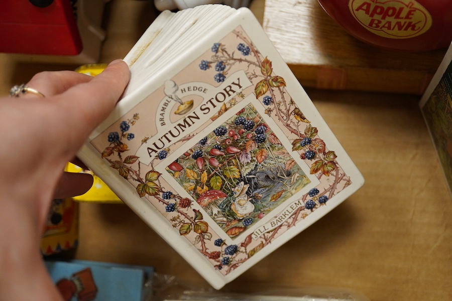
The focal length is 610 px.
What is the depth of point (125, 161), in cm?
37.8
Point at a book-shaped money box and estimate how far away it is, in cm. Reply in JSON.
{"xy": [219, 143], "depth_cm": 38.5}
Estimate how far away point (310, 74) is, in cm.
46.0
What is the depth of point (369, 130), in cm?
48.5
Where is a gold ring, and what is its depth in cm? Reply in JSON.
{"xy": [23, 91], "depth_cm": 32.1}
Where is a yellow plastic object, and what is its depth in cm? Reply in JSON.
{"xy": [98, 184], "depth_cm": 46.5}
